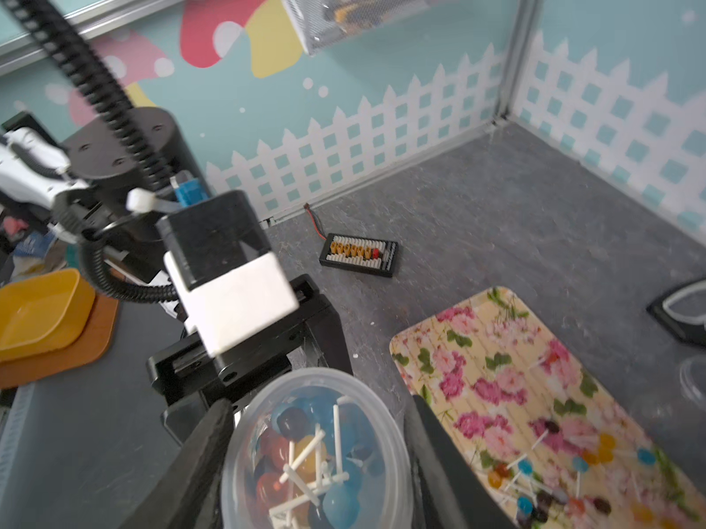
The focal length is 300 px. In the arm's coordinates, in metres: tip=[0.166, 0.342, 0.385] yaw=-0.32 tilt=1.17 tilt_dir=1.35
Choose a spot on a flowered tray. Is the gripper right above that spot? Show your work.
Flowered tray: at (490, 348)
Spot straight below the gripper: (313, 425)
Offset right in the image ≈ 0.185 m
Offset up in the image ≈ 0.163 m
Image right, in the arm's axes = (cos(yaw), sin(yaw)) = (cos(-0.32), sin(-0.32)) = (0.949, -0.315)
Image up, in the arm's axes = (-sin(yaw), cos(yaw)) = (0.315, 0.949)
Move = offset right * image right + offset up * image up = 0.185 * (0.949, -0.315) + 0.163 * (0.315, 0.949) = (0.227, 0.096) m
Goal = tip + move = (0.166, 0.342) + (0.227, 0.096) = (0.393, 0.438) m
Distance to move = sqrt(0.227^2 + 0.096^2) = 0.246 m
Lined up (within 0.02 m)? 0.246 >= 0.02, so no
